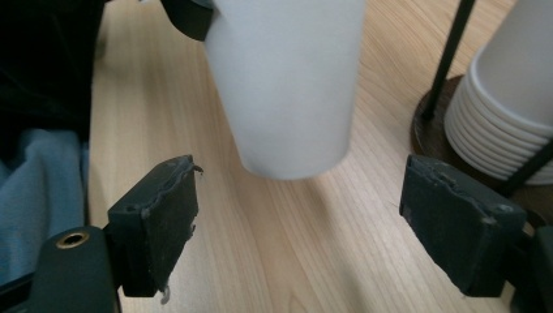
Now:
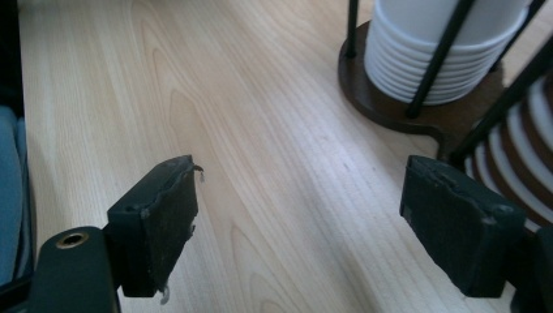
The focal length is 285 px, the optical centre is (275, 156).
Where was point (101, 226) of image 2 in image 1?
hidden
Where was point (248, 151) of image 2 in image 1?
[310, 211]
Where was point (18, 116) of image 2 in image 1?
[83, 143]
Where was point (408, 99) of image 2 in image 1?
[501, 176]
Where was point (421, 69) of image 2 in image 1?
[526, 150]
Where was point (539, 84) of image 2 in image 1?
out of view
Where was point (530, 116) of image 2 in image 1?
out of view
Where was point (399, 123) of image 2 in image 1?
hidden
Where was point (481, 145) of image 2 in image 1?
out of view
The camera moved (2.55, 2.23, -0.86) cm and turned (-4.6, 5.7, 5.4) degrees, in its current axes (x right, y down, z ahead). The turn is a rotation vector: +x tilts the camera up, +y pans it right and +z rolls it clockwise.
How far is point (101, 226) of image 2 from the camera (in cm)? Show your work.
In image 1: hidden, so can't triangulate
Depth by eye ≈ 18.7 cm
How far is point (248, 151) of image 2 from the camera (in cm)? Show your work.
In image 1: (310, 211)
Lens distortion: small
With the camera's turn undone = (310, 211) rotated by (4.6, -5.7, -5.4) degrees = (285, 185)
Disparity in x = 285 - 248 = 37 px
Pixels from centre = 285 - 275 = 10 px
Depth = (focal length * move right - pixels from centre * move ahead) / disparity = (285 * 2.55 - 10 * (-0.86)) / 37 = (726.75 - (-8.6)) / 37 = 735.35 / 37 = 19.9 cm
